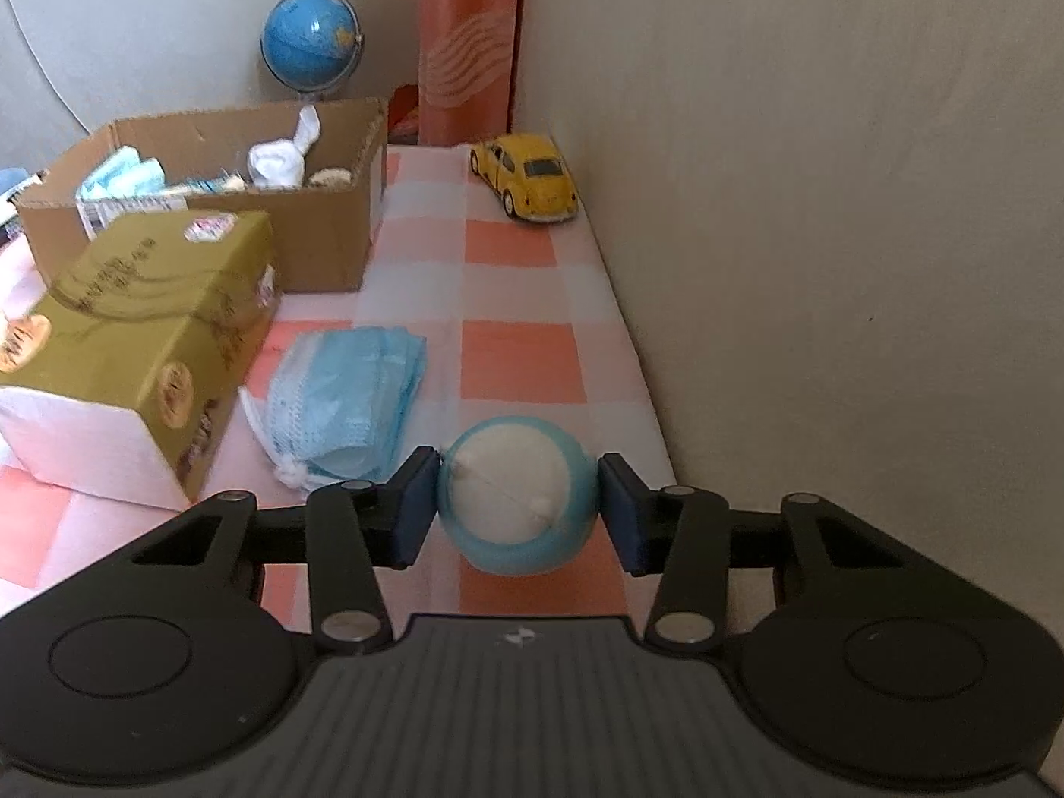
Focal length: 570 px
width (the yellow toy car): 5 centimeters
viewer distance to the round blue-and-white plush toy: 12 centimeters
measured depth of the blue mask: 19 centimeters
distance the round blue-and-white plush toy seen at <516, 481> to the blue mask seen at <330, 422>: 9 centimeters
